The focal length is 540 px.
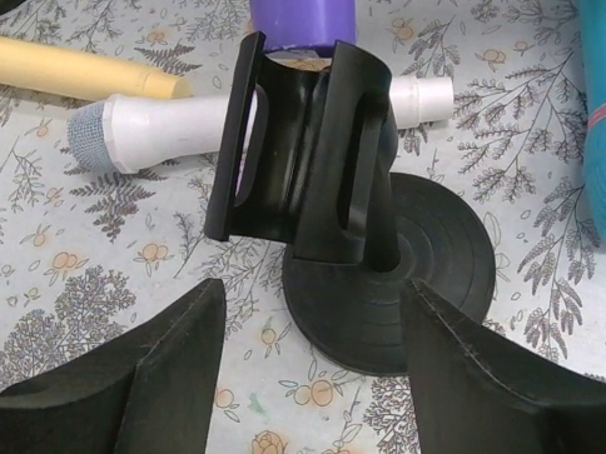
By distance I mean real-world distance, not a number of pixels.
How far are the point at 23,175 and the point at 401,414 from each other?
0.966 feet

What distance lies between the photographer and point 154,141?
0.324m

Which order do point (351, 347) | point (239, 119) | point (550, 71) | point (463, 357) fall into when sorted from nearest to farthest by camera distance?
point (463, 357) → point (239, 119) → point (351, 347) → point (550, 71)

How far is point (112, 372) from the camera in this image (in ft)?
0.271

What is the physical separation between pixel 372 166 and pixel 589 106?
0.216 meters

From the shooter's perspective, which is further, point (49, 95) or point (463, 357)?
point (49, 95)

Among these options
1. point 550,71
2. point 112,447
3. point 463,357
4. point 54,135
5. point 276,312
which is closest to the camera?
point 112,447

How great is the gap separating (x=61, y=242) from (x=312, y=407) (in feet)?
0.629

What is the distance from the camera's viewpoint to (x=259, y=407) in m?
0.279

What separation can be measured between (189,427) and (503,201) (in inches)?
9.42

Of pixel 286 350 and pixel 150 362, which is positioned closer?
pixel 150 362

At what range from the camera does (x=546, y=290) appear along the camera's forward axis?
27.3 centimetres

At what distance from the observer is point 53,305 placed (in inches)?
12.93

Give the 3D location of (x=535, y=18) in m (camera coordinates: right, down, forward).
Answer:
(0.153, -0.138, 0.345)

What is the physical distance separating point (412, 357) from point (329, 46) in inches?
2.97

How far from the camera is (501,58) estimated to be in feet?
1.106

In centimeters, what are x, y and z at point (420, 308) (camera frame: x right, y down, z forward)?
(2.6, 1.8, 12.1)

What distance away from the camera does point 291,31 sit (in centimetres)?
11.9

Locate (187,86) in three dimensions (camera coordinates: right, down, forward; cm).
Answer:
(-7.7, -9.4, 36.2)

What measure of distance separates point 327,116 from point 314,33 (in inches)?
0.73

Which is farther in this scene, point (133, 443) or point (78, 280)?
point (78, 280)

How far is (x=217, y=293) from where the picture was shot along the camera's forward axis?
0.449ft

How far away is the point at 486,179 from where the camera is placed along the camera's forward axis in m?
0.305
